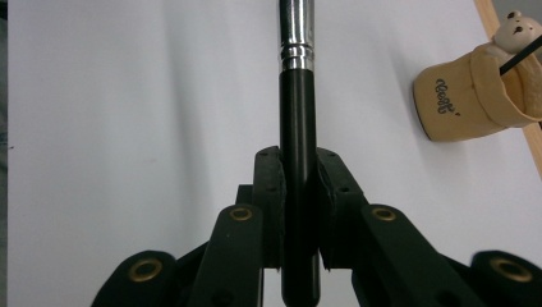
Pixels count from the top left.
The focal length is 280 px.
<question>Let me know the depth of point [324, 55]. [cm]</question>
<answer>25.3</answer>
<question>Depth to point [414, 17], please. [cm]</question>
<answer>32.1</answer>
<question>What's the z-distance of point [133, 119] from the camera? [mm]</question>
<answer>179</answer>
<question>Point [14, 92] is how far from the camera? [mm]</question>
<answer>159</answer>
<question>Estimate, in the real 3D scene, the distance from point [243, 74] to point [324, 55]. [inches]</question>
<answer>3.3</answer>
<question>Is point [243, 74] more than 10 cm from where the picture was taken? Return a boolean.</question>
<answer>True</answer>
